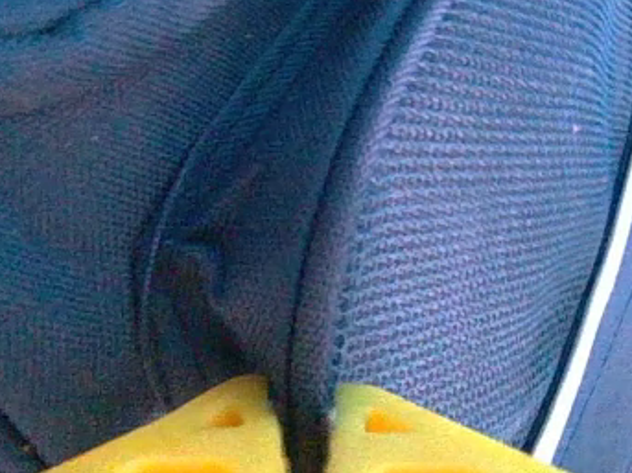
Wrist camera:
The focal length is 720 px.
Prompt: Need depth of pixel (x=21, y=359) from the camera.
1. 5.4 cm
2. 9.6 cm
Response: 2. 9.6 cm

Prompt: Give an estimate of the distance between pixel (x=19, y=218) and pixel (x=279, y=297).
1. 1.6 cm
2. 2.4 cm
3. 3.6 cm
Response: 3. 3.6 cm

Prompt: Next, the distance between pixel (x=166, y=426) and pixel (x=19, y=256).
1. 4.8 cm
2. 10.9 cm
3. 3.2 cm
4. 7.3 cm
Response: 3. 3.2 cm

